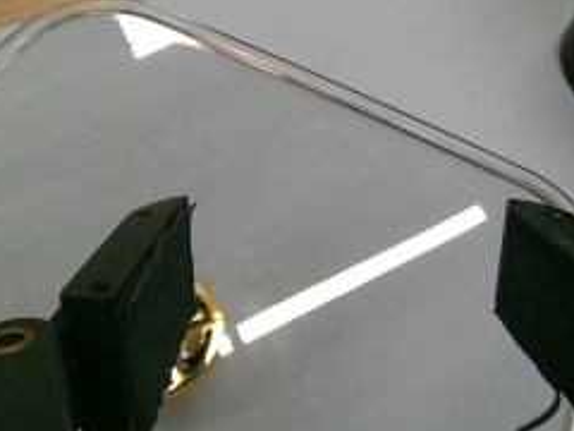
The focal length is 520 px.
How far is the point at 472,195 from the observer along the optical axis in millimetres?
203

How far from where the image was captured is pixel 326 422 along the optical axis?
0.521 ft

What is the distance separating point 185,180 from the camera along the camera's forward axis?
0.19 m

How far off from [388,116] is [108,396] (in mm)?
174

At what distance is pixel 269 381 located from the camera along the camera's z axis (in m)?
0.16

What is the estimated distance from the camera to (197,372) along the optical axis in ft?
0.52

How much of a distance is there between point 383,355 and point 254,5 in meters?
0.17

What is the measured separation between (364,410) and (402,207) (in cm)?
7.6

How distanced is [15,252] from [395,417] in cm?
13.5

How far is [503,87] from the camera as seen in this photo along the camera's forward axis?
232 millimetres

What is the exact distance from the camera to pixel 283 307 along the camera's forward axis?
17.4cm

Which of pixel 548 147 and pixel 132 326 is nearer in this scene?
pixel 132 326

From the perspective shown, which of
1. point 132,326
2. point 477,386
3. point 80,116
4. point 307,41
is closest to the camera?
point 132,326

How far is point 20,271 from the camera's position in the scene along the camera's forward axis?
6.80 inches

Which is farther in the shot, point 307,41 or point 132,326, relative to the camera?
point 307,41

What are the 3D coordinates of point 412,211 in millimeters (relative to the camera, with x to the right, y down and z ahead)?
(48, -1, 196)

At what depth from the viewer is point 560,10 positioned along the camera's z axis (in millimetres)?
262

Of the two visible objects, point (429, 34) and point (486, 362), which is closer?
point (486, 362)

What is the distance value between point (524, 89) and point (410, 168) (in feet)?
0.25

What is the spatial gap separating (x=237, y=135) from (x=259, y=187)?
0.083ft

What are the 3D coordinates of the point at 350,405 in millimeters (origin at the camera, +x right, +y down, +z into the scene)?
(20, 59, 162)

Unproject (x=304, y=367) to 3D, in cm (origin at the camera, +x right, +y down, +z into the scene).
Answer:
(0.6, 4.8, 16.6)

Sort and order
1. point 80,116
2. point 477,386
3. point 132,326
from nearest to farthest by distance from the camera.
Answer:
1. point 132,326
2. point 477,386
3. point 80,116
